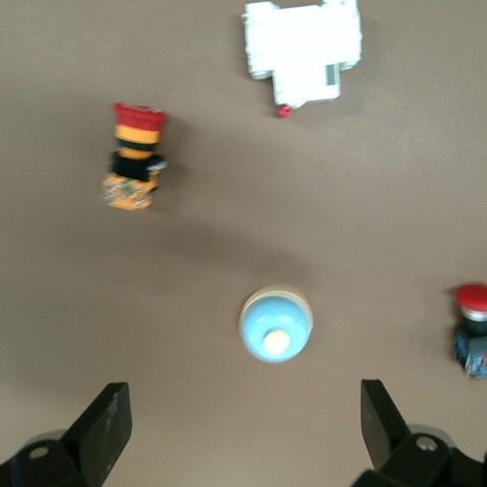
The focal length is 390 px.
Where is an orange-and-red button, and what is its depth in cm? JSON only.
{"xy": [135, 154], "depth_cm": 29.5}
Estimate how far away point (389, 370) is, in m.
0.375
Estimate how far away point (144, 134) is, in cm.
28.9
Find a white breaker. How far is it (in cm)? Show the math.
Position in the image: (301, 51)
Edges: (248, 59), (360, 56)
Size in the image = sqrt((360 - 248)**2 + (59 - 56)**2) = 112 px
Real size ~ 7.7 cm
Distance from the camera = focal length * real size / size in the image = 390 * 7.7 / 112 = 26.8 cm
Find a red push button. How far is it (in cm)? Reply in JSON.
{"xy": [480, 331], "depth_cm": 33.6}
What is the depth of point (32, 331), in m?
0.366
